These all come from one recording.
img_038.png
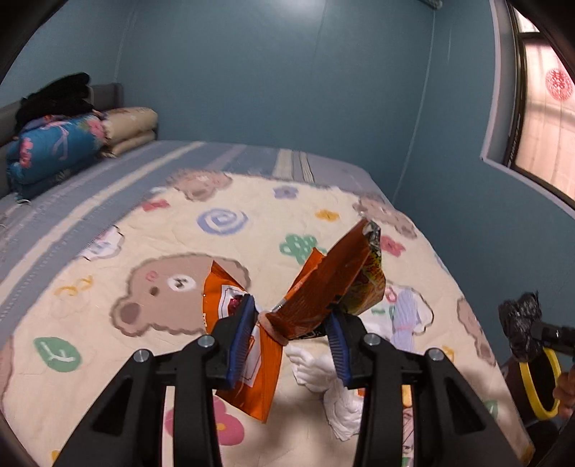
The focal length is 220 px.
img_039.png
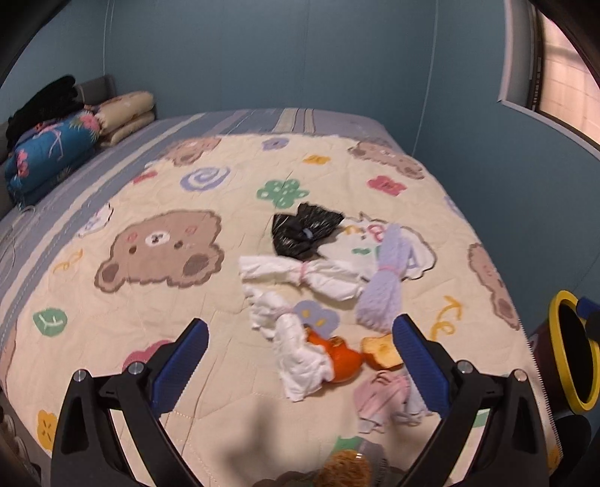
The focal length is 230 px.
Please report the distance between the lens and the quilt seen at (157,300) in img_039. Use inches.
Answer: 9.9
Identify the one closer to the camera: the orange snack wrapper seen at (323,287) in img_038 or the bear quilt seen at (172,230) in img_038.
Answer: orange snack wrapper
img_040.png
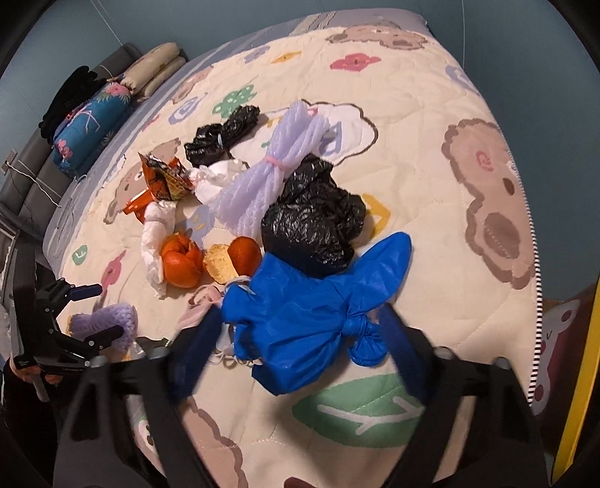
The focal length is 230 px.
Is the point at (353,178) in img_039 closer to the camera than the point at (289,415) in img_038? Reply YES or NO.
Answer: NO
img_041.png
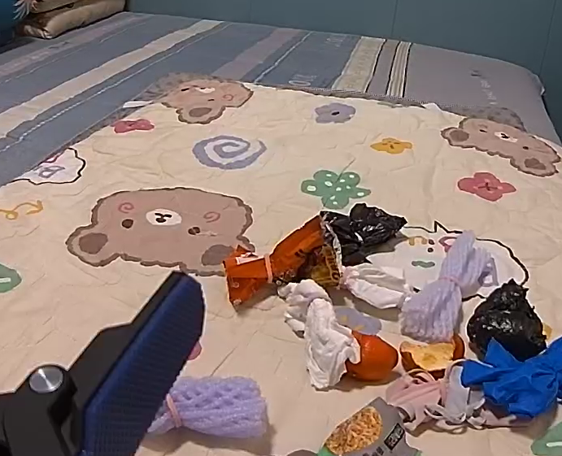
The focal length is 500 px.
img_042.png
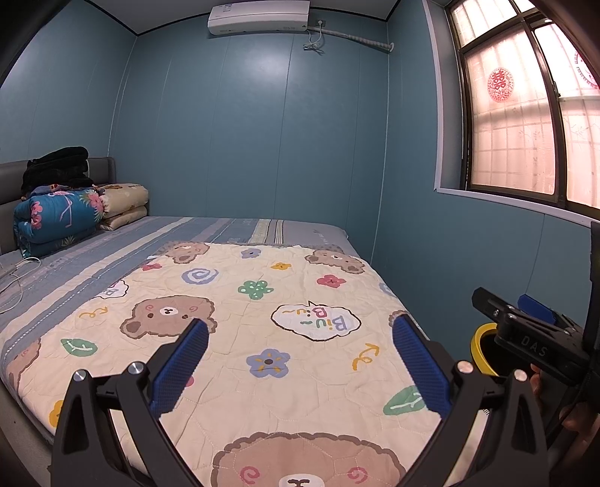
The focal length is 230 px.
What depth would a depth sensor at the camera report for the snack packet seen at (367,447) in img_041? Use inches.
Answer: 12.0
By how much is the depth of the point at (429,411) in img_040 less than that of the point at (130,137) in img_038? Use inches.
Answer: 43.1
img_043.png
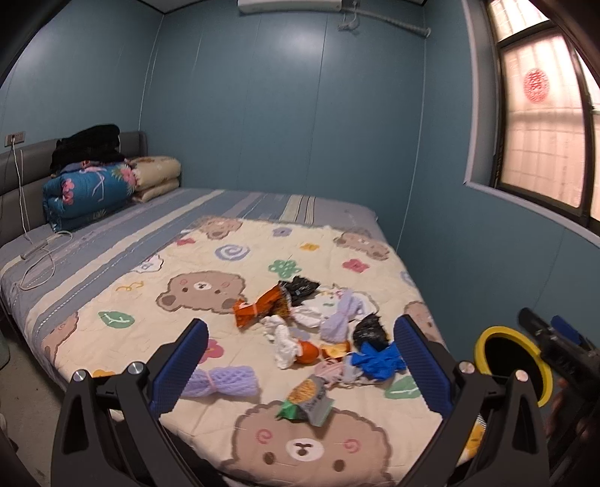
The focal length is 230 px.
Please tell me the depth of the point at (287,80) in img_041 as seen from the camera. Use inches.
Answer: 50.0
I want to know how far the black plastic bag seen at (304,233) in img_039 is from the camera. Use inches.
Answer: 12.0
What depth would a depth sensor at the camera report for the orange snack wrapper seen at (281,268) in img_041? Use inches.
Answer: 20.1
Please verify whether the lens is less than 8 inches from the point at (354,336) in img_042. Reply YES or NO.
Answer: NO
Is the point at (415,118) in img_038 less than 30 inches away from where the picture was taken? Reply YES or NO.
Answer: NO
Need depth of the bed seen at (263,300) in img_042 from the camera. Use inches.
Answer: 22.4
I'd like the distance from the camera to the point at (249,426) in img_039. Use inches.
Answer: 6.2
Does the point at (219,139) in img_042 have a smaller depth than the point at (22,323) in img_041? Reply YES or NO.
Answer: NO
